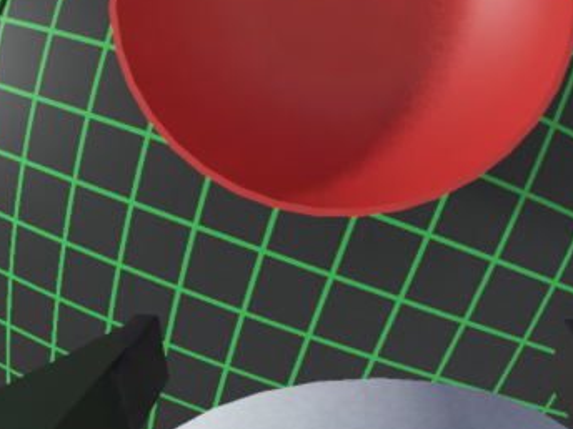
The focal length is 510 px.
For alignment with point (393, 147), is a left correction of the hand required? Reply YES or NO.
NO
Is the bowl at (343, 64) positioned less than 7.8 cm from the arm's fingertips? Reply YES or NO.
NO
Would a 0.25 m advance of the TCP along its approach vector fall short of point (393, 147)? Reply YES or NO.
NO
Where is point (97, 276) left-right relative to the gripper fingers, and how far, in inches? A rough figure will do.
About 6 in to the left.
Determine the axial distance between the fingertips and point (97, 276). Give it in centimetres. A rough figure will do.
About 13 cm, forward only.
